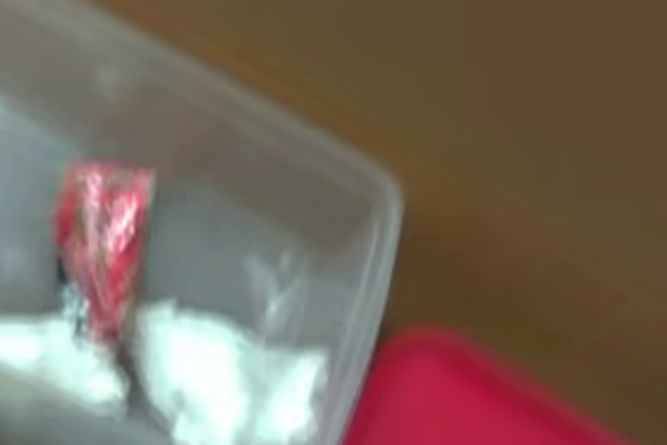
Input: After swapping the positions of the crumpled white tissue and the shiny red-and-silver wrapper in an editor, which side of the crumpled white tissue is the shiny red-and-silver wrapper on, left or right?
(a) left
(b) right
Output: (b)
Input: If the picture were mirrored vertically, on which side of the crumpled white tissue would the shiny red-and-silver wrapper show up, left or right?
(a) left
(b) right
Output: (a)
